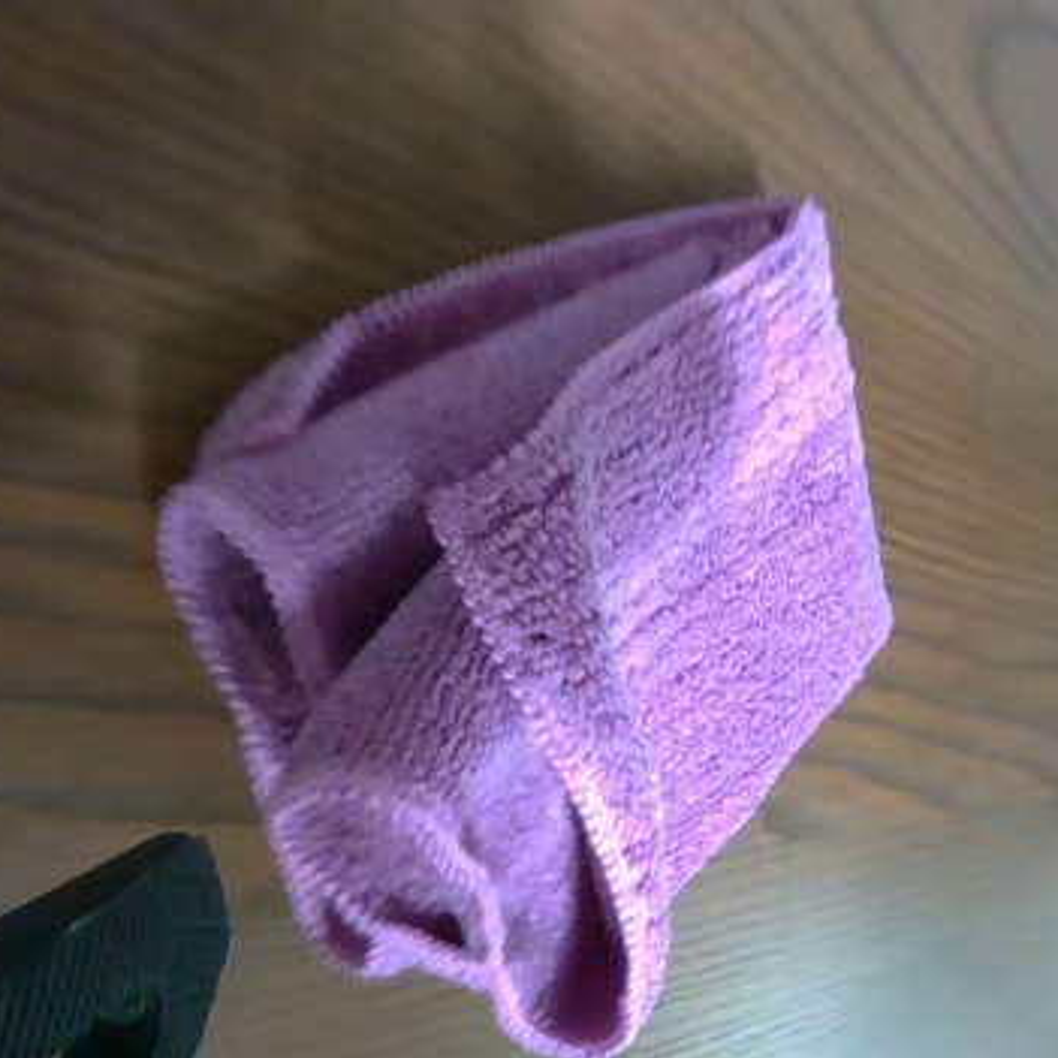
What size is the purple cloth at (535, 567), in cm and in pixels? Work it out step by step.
Physical size ≈ 13.0 cm
Edge pixels: (462, 273), (647, 1013)
Apparent size = √((647 − 462)² + (1013 − 273)²) = 763 px
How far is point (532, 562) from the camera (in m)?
0.129
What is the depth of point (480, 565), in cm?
12.5
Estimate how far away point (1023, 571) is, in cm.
36.3
